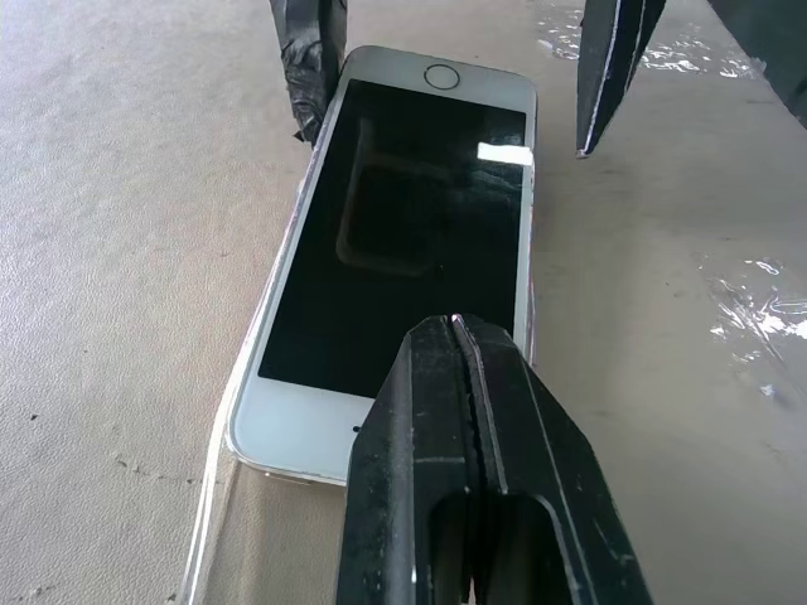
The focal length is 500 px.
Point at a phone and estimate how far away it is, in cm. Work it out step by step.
Location: (407, 232)
Edges: (285, 235), (529, 323)
Size in pixels = sqrt((529 - 285)**2 + (323 - 235)**2) = 259 px
Physical size ~ 6.0 cm
Depth = focal length * physical size / size in pixels = 500 * 6.0 / 259 = 11.6 cm
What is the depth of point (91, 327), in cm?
11.0
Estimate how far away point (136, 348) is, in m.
0.108
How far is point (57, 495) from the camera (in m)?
0.090
